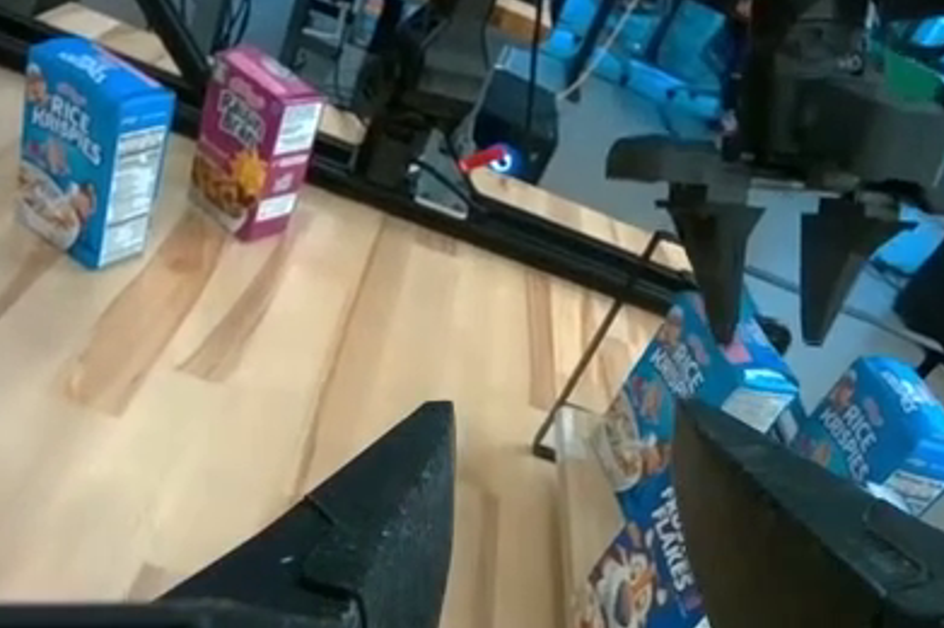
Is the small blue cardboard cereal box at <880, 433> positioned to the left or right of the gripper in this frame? right
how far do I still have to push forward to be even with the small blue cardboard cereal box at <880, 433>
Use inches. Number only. 11.0
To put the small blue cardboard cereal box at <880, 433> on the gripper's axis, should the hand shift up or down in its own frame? down
